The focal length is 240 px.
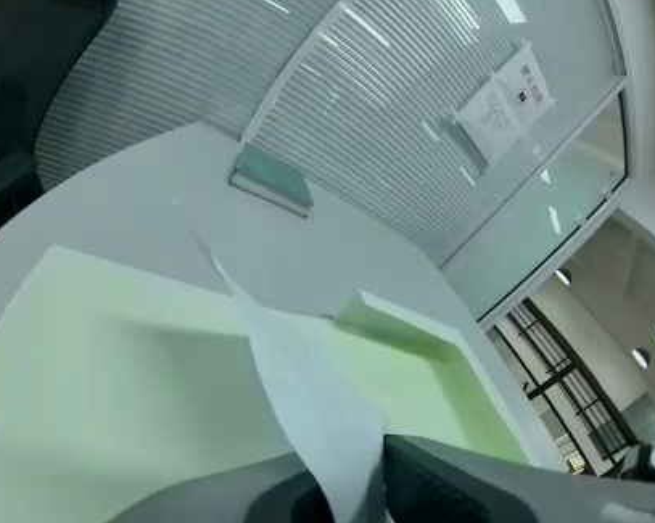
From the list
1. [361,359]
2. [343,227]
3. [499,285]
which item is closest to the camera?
[361,359]

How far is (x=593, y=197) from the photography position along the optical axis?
1187 mm

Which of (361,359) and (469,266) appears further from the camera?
(469,266)

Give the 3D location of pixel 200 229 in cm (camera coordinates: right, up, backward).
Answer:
(-16.4, 4.5, -31.7)

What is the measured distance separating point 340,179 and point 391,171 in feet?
0.676

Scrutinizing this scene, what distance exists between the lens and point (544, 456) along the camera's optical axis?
269 mm

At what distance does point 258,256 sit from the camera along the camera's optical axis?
0.340m

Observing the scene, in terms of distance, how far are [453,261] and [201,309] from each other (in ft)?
4.361

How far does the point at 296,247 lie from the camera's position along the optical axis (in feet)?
1.381

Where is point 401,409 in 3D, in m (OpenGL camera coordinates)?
(0.080, -0.169, -0.234)

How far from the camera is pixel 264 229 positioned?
41.0 cm

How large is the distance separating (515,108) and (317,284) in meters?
1.147

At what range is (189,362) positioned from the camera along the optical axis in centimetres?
17.3

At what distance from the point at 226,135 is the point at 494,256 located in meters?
1.538

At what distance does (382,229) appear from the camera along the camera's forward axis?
907 millimetres

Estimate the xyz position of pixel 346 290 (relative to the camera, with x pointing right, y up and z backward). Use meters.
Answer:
(0.031, -0.047, -0.397)

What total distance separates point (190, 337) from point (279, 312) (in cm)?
9.6

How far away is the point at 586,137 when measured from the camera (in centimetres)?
93.0

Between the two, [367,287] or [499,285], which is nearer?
[367,287]

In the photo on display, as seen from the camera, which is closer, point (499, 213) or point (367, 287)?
point (367, 287)

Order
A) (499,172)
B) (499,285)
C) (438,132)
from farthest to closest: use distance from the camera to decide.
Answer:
(499,285) > (499,172) > (438,132)

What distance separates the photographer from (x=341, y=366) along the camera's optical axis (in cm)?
24.7

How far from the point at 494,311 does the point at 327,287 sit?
1.864 meters
